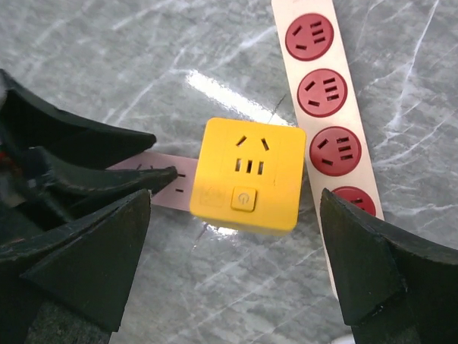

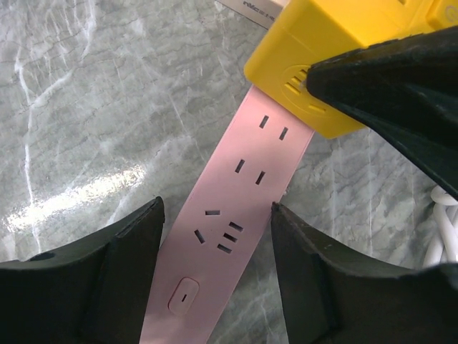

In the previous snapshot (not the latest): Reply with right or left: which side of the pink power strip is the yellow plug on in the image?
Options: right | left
right
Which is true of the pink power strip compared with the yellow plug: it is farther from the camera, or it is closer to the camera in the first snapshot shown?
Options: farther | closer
farther
